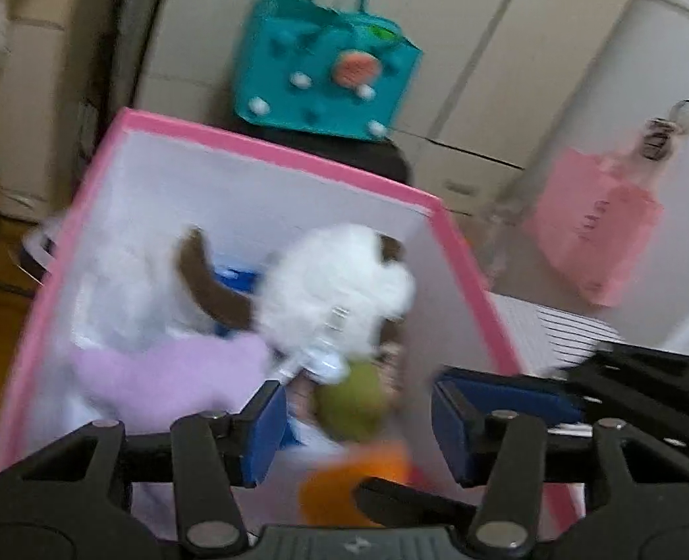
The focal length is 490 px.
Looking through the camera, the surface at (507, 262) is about 131.2 cm away.
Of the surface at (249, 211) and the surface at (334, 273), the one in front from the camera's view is the surface at (334, 273).
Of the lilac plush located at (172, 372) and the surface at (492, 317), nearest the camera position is the lilac plush located at (172, 372).
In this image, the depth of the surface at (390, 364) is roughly 30.4 cm.
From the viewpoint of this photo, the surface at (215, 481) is 7.8 cm away.
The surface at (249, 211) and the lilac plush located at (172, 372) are 12.4 cm apart.
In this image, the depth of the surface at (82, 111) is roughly 105.5 cm.
